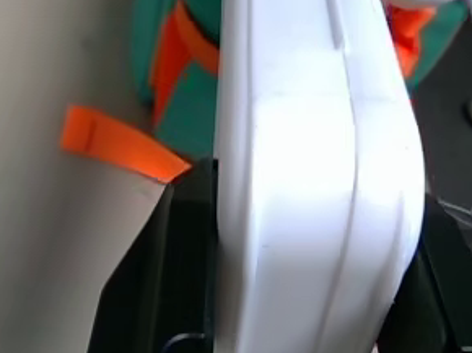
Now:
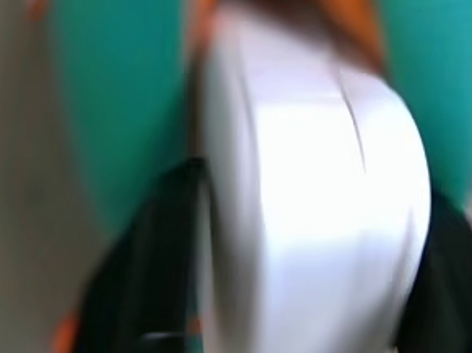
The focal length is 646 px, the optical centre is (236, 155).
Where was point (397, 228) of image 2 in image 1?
moved
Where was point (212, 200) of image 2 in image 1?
out of view
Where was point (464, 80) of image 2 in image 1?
out of view
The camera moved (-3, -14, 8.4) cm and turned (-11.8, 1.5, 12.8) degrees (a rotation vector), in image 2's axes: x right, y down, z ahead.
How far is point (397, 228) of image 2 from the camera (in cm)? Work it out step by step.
Match in image 1: it moved, so can't triangulate
Estimated depth ≈ 9.4 cm
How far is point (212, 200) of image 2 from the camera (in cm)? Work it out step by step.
Match in image 1: out of view, so can't triangulate
Estimated depth ≈ 10.9 cm
